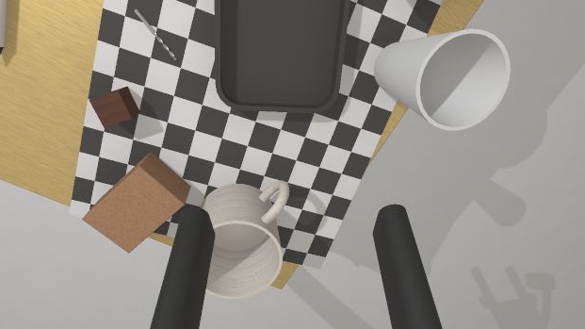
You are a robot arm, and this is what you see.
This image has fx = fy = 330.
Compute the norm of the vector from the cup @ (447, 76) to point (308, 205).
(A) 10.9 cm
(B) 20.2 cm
B
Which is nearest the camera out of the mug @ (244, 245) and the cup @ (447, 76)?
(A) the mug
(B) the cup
B
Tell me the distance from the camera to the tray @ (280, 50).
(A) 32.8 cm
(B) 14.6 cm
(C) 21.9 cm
A
